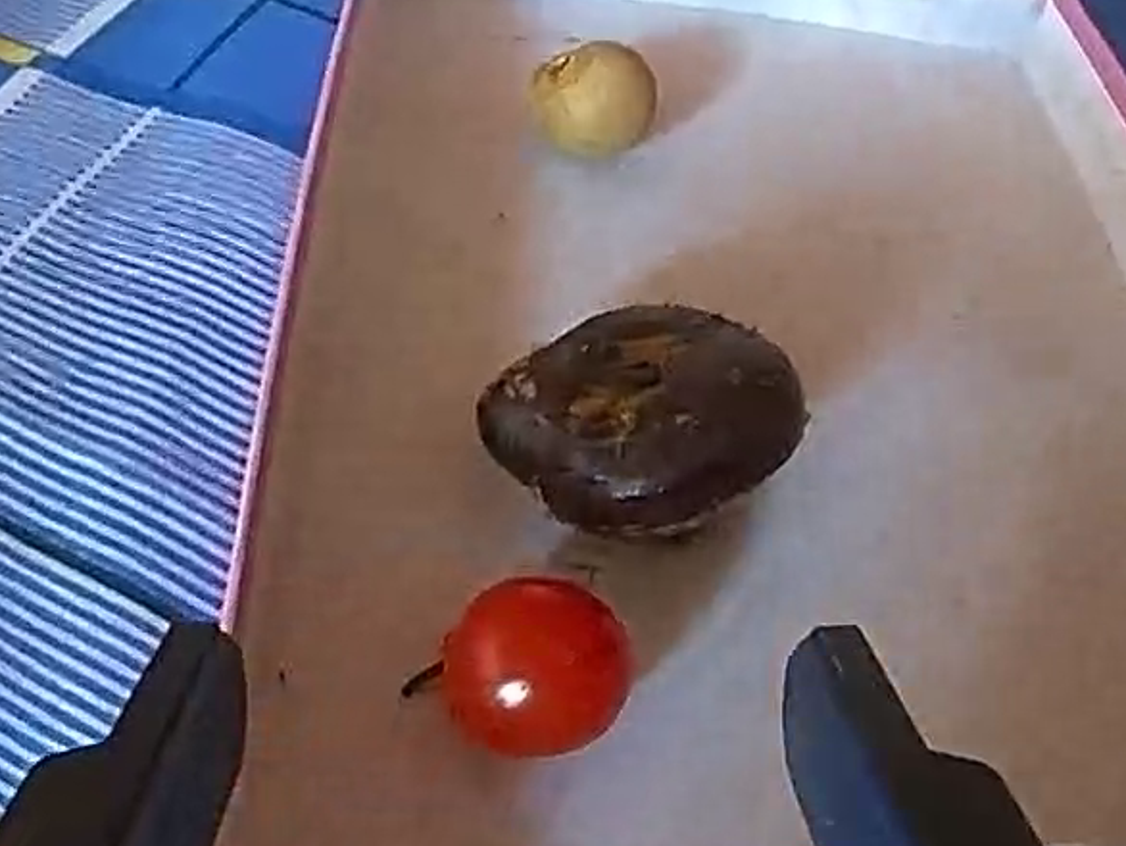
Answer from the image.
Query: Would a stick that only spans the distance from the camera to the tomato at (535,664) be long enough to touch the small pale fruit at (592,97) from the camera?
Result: no
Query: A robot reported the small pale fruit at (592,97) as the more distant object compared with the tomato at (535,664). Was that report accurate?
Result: yes
